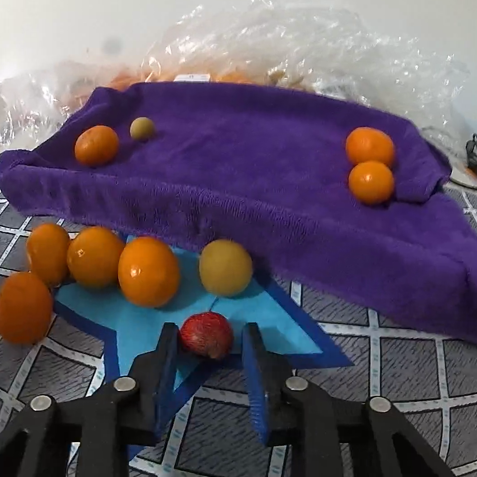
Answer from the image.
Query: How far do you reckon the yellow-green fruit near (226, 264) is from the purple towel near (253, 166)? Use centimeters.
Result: ~10.7 centimeters
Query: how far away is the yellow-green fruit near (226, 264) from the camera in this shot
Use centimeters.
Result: ~12.7 centimeters
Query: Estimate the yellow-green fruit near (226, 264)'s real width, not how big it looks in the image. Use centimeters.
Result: ~2.5 centimeters
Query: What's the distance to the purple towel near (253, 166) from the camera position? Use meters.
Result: ~0.202 meters
